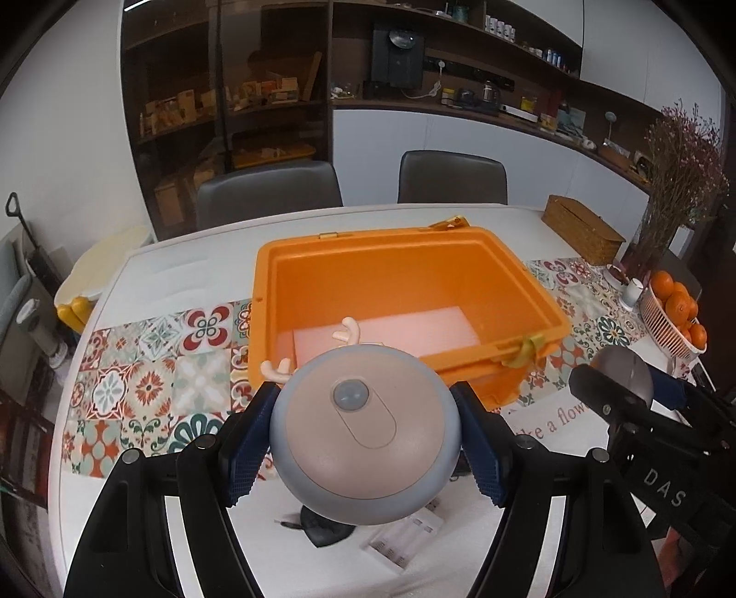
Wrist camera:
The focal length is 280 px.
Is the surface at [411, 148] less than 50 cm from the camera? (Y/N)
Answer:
N.
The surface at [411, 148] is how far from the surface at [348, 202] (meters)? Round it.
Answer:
0.36 m.
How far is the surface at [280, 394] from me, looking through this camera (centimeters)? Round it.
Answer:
10 cm.
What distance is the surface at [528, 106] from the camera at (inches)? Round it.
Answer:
52 in.
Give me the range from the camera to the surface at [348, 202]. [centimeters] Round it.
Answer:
113 cm.
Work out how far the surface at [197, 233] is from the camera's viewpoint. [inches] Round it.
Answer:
24 in.
